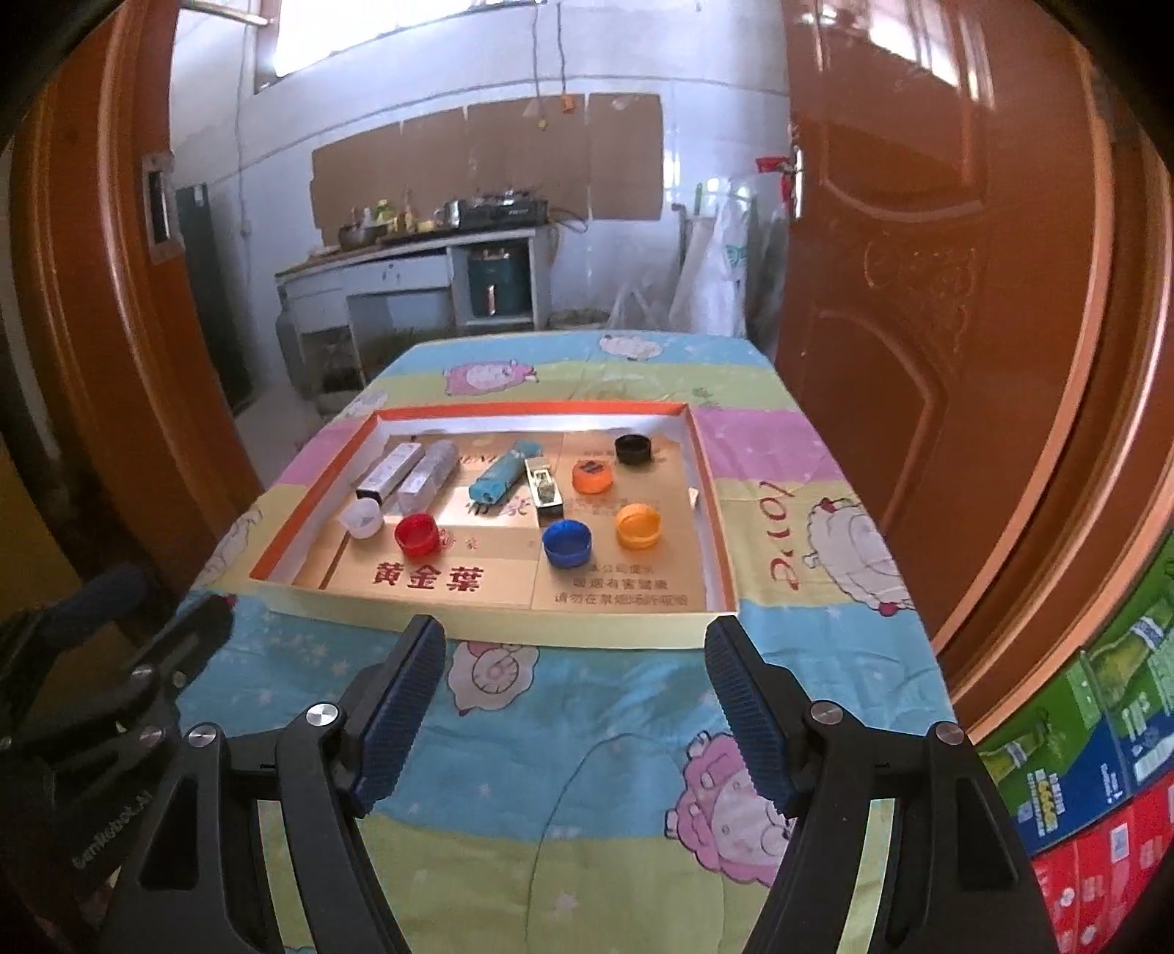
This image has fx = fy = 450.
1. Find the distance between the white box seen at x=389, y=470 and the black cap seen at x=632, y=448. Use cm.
20.2 cm
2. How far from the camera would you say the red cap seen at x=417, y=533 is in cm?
29.6 cm
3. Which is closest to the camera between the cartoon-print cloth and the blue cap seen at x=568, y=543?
the cartoon-print cloth
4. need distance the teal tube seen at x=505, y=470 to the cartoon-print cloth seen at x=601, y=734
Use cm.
20.7 cm
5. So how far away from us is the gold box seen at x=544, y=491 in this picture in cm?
30.7 cm
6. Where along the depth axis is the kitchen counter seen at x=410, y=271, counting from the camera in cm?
151.9 cm
